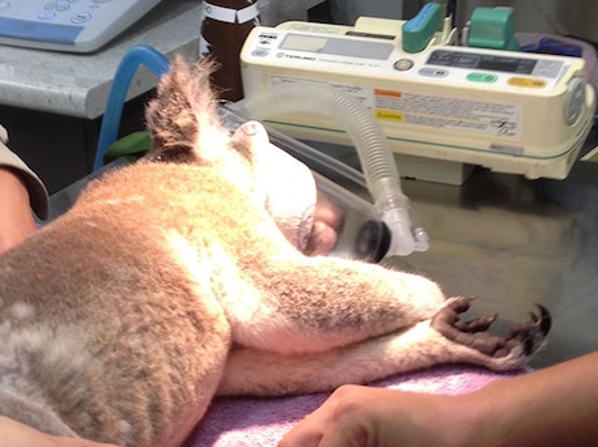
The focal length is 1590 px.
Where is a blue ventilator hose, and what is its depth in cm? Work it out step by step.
Location: (121, 93)
Opposite edges: (92, 169), (148, 47)
Size in the image = sqrt((148 - 92)^2 + (169 - 47)^2) = 134 px
Real size: about 12.2 cm
Distance = focal length * real size / size in the image = 1590 * 12.2 / 134 = 144.8 cm
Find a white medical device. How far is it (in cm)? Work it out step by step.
Location: (432, 93)
Opposite edges: (241, 51), (589, 127)
Size in the image = sqrt((589 - 241)^2 + (127 - 51)^2) = 356 px
Real size: about 28.9 cm
Distance = focal length * real size / size in the image = 1590 * 28.9 / 356 = 129.1 cm
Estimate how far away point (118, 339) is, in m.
1.049
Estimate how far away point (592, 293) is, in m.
1.215
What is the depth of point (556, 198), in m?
1.326
